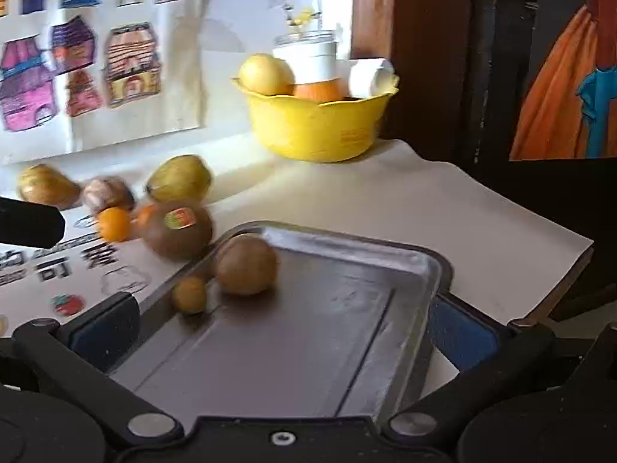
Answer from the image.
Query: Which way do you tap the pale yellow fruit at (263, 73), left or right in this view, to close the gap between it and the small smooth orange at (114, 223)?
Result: left
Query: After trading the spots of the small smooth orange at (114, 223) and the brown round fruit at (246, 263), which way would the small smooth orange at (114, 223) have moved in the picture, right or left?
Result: right
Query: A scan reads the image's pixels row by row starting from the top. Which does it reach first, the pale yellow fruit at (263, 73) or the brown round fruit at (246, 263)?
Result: the pale yellow fruit
